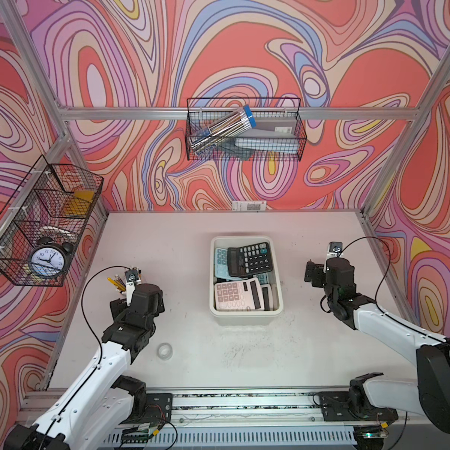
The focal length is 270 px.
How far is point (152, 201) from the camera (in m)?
1.23
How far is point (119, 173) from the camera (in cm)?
111.5
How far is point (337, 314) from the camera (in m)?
0.67
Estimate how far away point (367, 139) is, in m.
1.01
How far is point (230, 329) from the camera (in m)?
0.89
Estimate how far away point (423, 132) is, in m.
0.92
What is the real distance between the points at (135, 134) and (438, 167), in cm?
100.4
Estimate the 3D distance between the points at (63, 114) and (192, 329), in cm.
81.9
